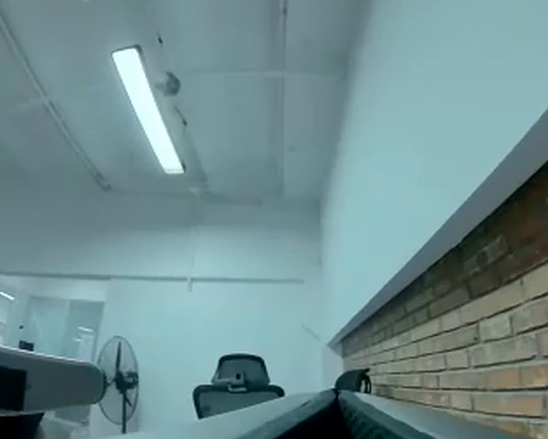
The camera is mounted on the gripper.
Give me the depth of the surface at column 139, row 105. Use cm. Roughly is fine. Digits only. 201
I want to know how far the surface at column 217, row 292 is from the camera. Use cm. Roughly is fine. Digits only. 282
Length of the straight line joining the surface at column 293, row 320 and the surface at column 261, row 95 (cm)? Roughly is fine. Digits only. 215
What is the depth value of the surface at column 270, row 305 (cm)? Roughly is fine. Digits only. 270
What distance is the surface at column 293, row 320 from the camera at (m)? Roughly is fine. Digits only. 2.58
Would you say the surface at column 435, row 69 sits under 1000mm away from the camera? Yes.
